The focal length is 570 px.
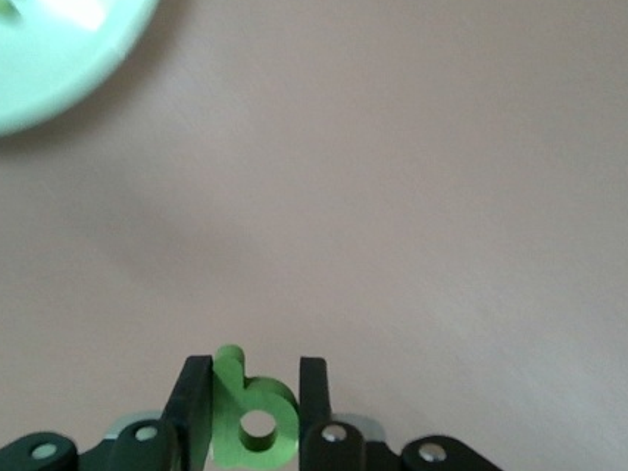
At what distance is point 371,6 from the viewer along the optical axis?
0.274m

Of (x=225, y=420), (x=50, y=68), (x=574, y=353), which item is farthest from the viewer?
(x=574, y=353)

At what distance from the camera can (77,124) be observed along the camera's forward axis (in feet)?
0.884

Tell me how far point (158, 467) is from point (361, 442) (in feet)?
0.133

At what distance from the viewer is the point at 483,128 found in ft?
0.909

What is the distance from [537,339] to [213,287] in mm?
157

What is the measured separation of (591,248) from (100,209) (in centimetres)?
23.8

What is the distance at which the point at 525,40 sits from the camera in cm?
27.6

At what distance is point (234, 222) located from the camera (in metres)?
0.274

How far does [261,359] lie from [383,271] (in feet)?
0.237

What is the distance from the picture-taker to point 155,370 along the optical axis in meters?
0.275

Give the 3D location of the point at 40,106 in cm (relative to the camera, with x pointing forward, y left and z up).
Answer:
(24.5, 12.2, 5.7)

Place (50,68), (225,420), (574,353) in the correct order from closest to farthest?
(225,420) → (50,68) → (574,353)

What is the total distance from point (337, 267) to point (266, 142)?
69mm

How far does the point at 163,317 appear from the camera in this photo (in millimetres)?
275

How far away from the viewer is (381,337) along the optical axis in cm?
27.9

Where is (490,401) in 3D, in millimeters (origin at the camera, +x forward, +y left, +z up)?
(281, -84, -79)

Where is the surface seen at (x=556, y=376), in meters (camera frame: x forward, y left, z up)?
(0.282, -0.116, -0.067)

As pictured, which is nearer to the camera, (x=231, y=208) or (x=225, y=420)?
(x=225, y=420)

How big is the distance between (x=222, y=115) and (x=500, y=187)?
0.456 ft

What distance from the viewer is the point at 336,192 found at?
0.904 ft

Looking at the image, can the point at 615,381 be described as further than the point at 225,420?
Yes
